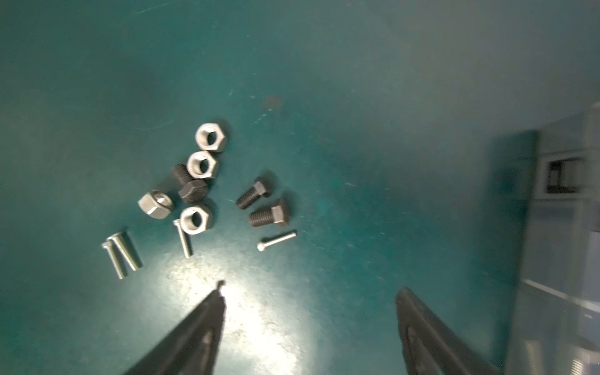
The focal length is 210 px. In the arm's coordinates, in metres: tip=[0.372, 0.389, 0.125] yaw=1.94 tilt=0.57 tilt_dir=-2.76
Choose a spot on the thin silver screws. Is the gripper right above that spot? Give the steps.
Thin silver screws: pixel (278, 240)
Spot straight below the gripper: (306, 250)
Gap right in the picture ~ -0.026 m
Gap up in the picture ~ 0.009 m
Picture right, in the arm's axes = (cos(yaw), sin(yaw)) = (cos(1.94), sin(1.94)) = (-0.361, 0.933)
Picture up, in the arm's axes = (-sin(yaw), cos(yaw)) = (-0.933, -0.361)
Move = gap right * picture right + gap up * picture up = -0.026 * (-0.361, 0.933) + 0.009 * (-0.933, -0.361) = (0.001, -0.028) m
Target = tip + move = (0.372, 0.389) + (0.001, -0.028) = (0.373, 0.361) m
Length of the move = sqrt(0.001**2 + (-0.028)**2) = 0.028 m
Lined up (within 0.02 m)? 0.028 >= 0.02, so no
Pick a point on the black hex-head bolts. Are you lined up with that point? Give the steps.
Black hex-head bolts: pixel (269, 213)
Spot straight below the gripper: (306, 250)
Gap right in the picture ~ -0.033 m
Gap up in the picture ~ 0.034 m
Picture right, in the arm's axes = (cos(yaw), sin(yaw)) = (cos(1.94), sin(1.94)) = (-0.361, 0.933)
Picture up, in the arm's axes = (-sin(yaw), cos(yaw)) = (-0.933, -0.361)
Move = gap right * picture right + gap up * picture up = -0.033 * (-0.361, 0.933) + 0.034 * (-0.933, -0.361) = (-0.020, -0.043) m
Target = tip + move = (0.372, 0.389) + (-0.020, -0.043) = (0.352, 0.346) m
Length of the move = sqrt((-0.020)**2 + (-0.043)**2) = 0.047 m
Lined up (within 0.02 m)? 0.047 >= 0.02, so no
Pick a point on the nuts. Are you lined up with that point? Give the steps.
Nuts: pixel (201, 165)
Spot straight below the gripper: (306, 250)
Gap right in the picture ~ -0.104 m
Gap up in the picture ~ 0.079 m
Picture right, in the arm's axes = (cos(yaw), sin(yaw)) = (cos(1.94), sin(1.94)) = (-0.361, 0.933)
Picture up, in the arm's axes = (-sin(yaw), cos(yaw)) = (-0.933, -0.361)
Move = gap right * picture right + gap up * picture up = -0.104 * (-0.361, 0.933) + 0.079 * (-0.933, -0.361) = (-0.036, -0.126) m
Target = tip + move = (0.372, 0.389) + (-0.036, -0.126) = (0.336, 0.263) m
Length of the move = sqrt((-0.036)**2 + (-0.126)**2) = 0.131 m
Lined up (within 0.02 m)? 0.131 >= 0.02, so no
